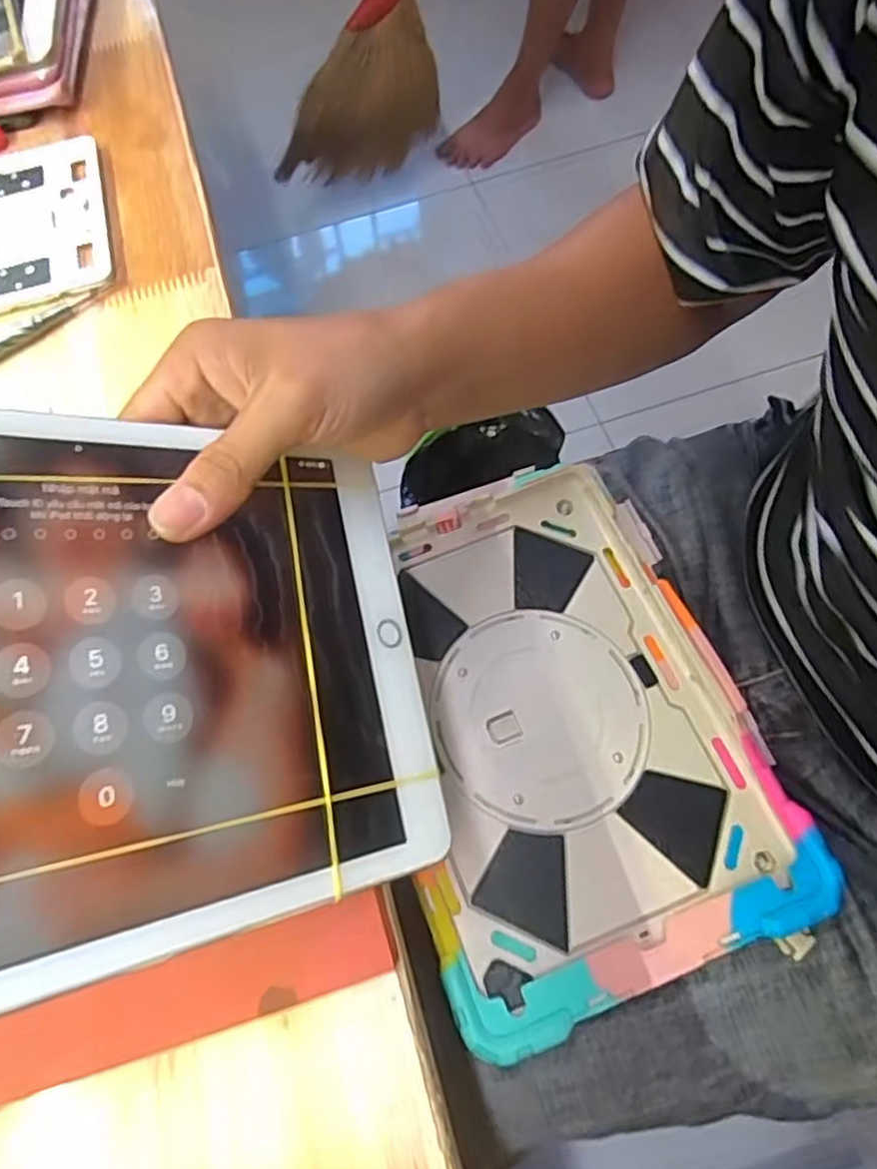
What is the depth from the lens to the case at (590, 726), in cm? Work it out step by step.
Edges: (472, 489), (663, 985)
Physical size parallel to the image plane ≈ 28.1 cm
Apparent size = √((663 - 472)² + (985 - 489)²) = 532 px
Focal length ≈ 710 px
Distance from the camera = focal length · physical size / apparent size = 710 · 28.1 / 532 = 37.5 cm
